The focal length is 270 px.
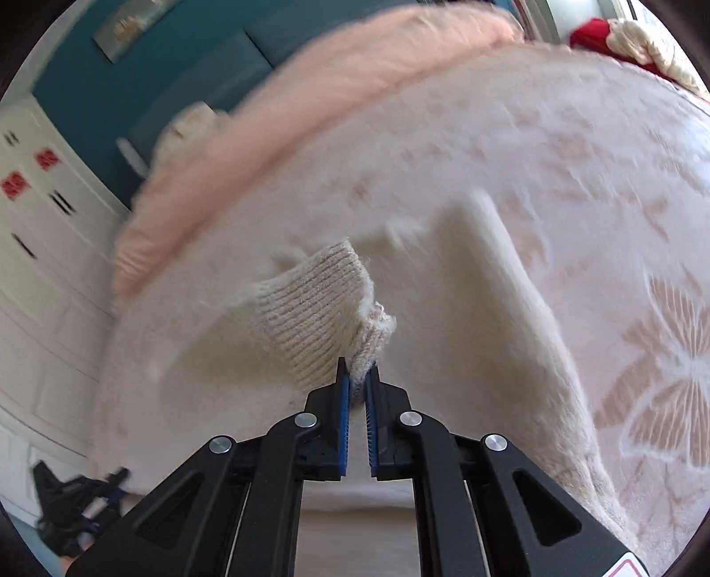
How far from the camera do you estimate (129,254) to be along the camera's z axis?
61.3 centimetres

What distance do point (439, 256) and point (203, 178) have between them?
0.622 metres

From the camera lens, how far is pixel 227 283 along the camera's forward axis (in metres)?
0.347

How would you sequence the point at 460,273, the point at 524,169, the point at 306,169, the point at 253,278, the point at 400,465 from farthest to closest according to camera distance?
the point at 306,169
the point at 253,278
the point at 524,169
the point at 460,273
the point at 400,465

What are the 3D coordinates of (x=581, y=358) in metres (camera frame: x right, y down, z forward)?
(0.125, 0.034, 0.113)

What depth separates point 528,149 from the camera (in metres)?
0.224

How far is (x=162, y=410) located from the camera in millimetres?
270

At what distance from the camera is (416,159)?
301mm

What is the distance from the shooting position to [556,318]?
0.133m

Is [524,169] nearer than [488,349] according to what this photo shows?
No

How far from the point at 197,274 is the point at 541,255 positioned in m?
0.497

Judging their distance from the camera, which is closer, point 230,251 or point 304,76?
point 230,251

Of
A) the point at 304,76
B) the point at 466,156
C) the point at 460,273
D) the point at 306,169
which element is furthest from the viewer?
the point at 304,76

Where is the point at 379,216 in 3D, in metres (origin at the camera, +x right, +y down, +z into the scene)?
(0.022, -0.081, 0.265)

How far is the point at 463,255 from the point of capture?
0.499 feet

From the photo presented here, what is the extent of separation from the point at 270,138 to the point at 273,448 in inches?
26.15

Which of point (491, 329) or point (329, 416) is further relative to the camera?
point (491, 329)

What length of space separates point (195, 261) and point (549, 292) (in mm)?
567

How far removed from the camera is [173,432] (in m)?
0.238

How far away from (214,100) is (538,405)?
61.95 inches

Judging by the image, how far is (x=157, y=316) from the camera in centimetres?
44.6

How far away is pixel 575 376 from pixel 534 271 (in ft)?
0.290

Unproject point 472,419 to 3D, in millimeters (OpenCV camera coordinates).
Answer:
(56, 58, 115)
